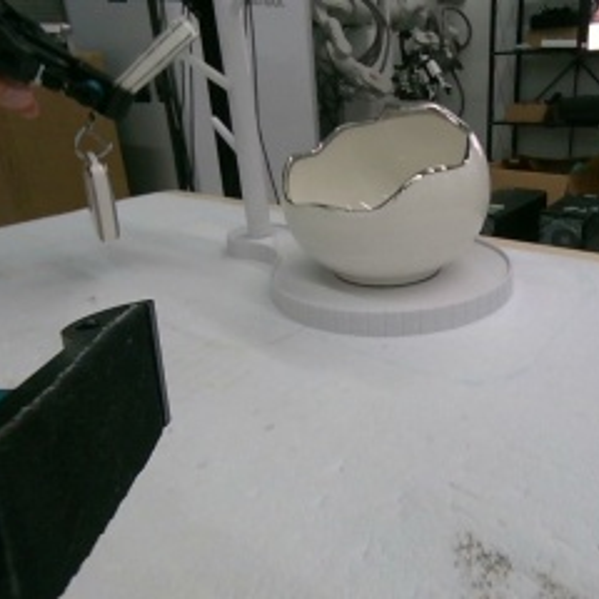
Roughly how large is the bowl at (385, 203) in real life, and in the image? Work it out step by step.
True span ≈ 12.5 cm
Opposite edges: (292, 236), (486, 164)
Apparent span = sqrt((486 - 292)^2 + (236 - 164)^2) = 207 px
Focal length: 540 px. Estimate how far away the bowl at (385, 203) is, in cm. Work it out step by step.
Depth = focal length * true span / apparent span = 540 * 12.5 / 207 = 32.6 cm
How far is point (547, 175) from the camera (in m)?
2.55
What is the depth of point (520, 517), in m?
0.18
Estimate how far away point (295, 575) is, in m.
0.17
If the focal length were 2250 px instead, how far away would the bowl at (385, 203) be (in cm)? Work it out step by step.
Depth = focal length * true span / apparent span = 2250 * 12.5 / 207 = 135.9 cm
